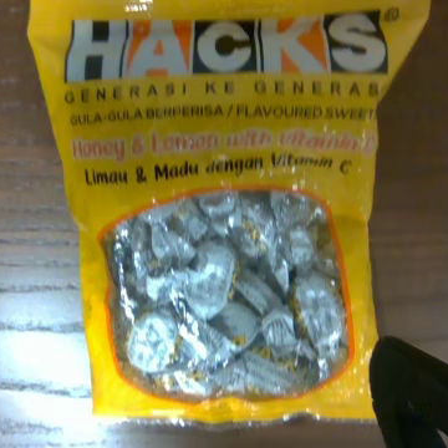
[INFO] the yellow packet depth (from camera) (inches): 4.5
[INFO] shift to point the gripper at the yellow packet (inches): 0.5 right and 2.2 up
